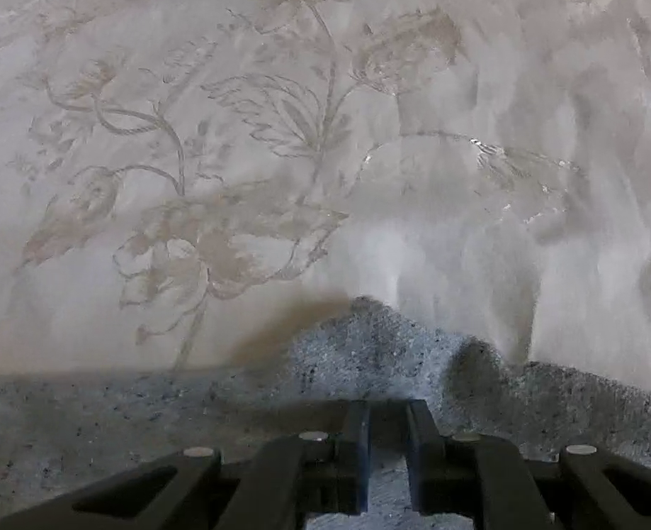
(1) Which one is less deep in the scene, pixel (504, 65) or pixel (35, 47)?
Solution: pixel (504, 65)
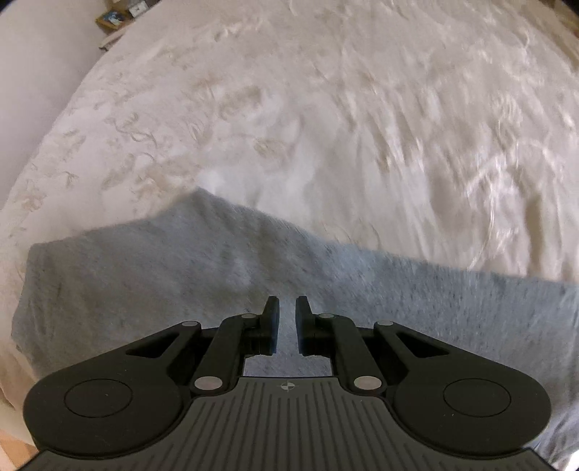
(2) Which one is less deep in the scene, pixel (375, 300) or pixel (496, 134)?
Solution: pixel (375, 300)
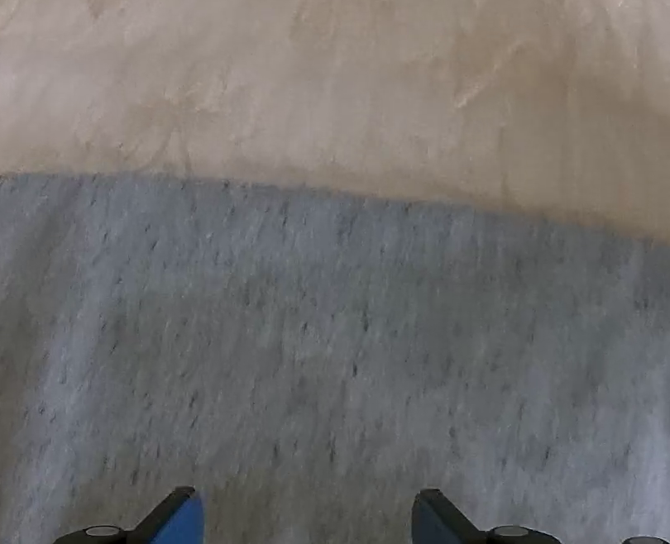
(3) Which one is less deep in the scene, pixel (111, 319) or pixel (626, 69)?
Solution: pixel (111, 319)
